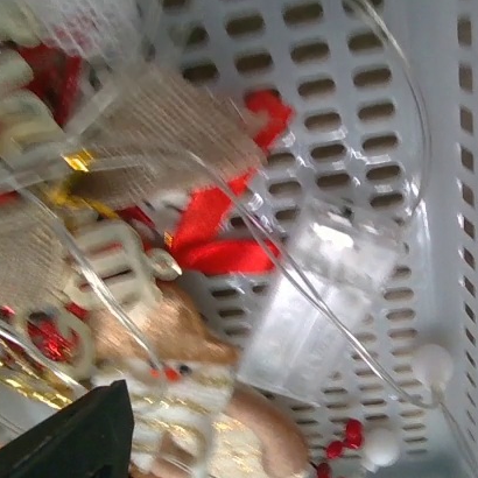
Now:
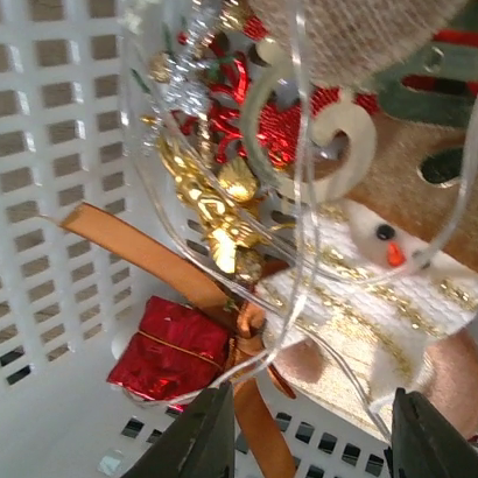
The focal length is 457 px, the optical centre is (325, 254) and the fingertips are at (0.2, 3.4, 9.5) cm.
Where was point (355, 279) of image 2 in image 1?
[153, 403]
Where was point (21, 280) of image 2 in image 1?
out of view
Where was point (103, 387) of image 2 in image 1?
out of view
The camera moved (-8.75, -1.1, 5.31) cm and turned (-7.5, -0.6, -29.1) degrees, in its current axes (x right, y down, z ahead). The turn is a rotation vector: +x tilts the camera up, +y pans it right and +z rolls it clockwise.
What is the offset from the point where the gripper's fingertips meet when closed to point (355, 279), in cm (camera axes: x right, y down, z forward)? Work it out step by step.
In image 1: (153, 403)
Lens distortion: small
Corrected for the turn = (153, 403) rotated by (7.5, 0.6, 29.1) degrees = (127, 244)
Shift in x = 127 - 355 = -228 px
Pixels from centre = 127 - 325 = -198 px
Depth = (focal length · move right - pixels from centre · move ahead) / shift = (457 · (-8.75) - (-198) · 5.31) / (-228) = (-3998.75 - (-1051.38)) / (-228) = -2947.37 / (-228) = 12.9 cm
Right of the camera = (x - centre x) · depth / focal length = (355 - 325) · 12.9 / 457 = 0.8 cm
Down from the camera = (y - centre y) · depth / focal length = (279 - 254) · 12.9 / 457 = 0.7 cm
From the fingertips = (right, down, depth) - fingertips = (0.8, 0.7, 12.9) - (0.2, 3.4, 9.5) = (0.6, -2.7, 3.4) cm
Between the fingers? no
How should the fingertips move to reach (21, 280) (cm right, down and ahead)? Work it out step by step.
In image 1: out of view, so can't triangulate
Depth ≈ 13.3 cm
Right of the camera ≈ -9.0 cm
Down from the camera ≈ 0.8 cm
From the fingertips = (right, down, depth) - fingertips = (-9.0, 0.8, 13.3) - (0.2, 3.4, 9.5) = (-9.2, -2.6, 3.8) cm
Between the fingers? no
